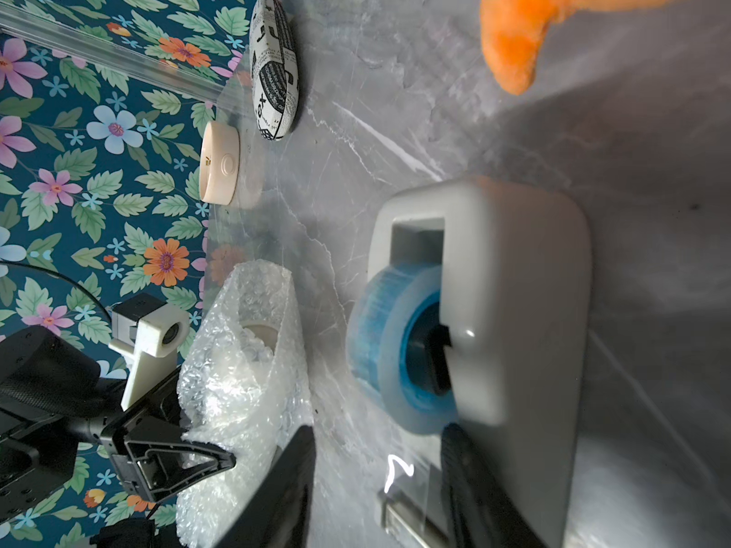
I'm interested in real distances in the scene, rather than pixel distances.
Can you estimate how far the spot at pixel x=448, y=195 is from the spot at pixel x=664, y=385? Roughly is fine. Write numbers in words. -> Seventy-five millimetres.
Give the 3D distance separating the spot at pixel x=525, y=412 and the spot at pixel x=513, y=281. Roughly is fine. Write numbers in words. -> Thirty-four millimetres.
Length of the straight line joining the spot at pixel x=65, y=401 and the spot at pixel x=535, y=477? Roughly is fine. Write numbers in words. -> Three hundred fifty-eight millimetres.
Depth of the spot at pixel x=253, y=54 from the viewer? Roughly is fine. Write numbers in words. -> Two hundred ninety-three millimetres.
Tell me the distance from the viewpoint to the spot at pixel x=448, y=195. Roughly is fine. Write numbers in words. -> Eighty-four millimetres.
Where along the depth axis is the spot at pixel x=513, y=281, counting from the camera? Roughly is fine. Write numbers in words. -> Seventy-eight millimetres.
